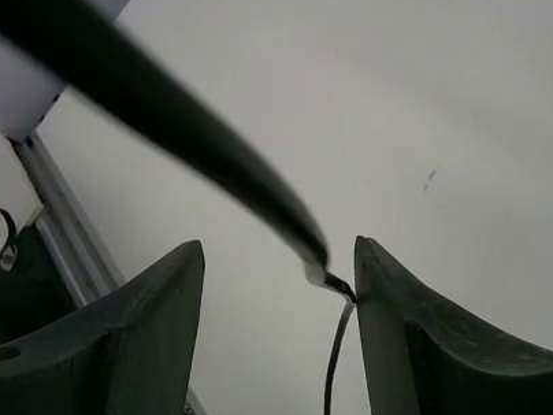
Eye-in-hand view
Checking: how far is the spot at pixel (512, 95) from my camera right now? 10.8 in
how far away is the spot at pixel (329, 206) from the camera in this shot 12.7 in
What distance is the spot at pixel (155, 347) from the camera at? 4.0 in
If I'm looking through this camera, how far away is the spot at pixel (523, 173)? 10.2 in
For this image, determine the depth of the spot at pixel (468, 167). 10.9 in
